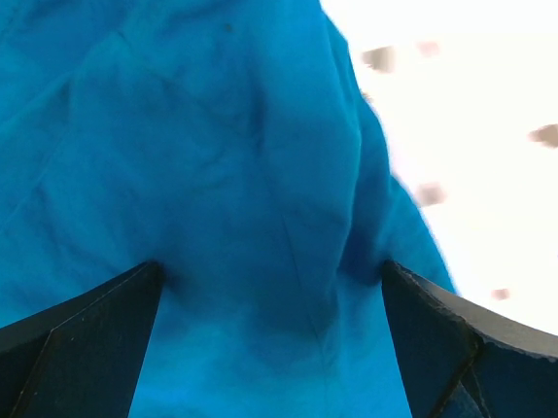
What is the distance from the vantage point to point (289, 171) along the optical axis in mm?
129

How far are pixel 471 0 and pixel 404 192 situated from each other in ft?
0.220

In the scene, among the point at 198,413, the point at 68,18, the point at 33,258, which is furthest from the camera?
the point at 198,413

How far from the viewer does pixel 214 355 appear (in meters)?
0.157

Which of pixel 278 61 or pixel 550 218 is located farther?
pixel 550 218

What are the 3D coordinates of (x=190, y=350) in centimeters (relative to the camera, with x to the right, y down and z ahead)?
(-3.6, 5.8, 15.5)

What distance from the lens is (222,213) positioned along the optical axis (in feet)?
0.446

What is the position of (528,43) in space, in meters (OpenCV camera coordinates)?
(0.086, -0.057, 0.126)

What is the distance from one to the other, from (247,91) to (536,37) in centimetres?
10.0

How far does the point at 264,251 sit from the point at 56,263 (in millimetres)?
75

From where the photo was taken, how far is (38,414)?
0.076m

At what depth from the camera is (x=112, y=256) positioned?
139 mm

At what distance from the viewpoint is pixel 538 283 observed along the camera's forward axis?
0.165 metres

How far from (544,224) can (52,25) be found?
0.635 ft

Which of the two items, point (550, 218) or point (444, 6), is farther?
point (550, 218)

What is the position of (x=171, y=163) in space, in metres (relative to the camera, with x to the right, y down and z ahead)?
(-0.037, -0.015, 0.130)

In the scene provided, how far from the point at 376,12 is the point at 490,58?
4.4 centimetres

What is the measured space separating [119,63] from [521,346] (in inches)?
5.04

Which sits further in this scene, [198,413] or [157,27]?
[198,413]

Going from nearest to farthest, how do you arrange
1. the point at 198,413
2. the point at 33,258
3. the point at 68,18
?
1. the point at 68,18
2. the point at 33,258
3. the point at 198,413

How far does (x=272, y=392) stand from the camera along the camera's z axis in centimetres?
16.4

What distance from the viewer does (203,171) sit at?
0.431 ft

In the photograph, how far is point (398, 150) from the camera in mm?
138
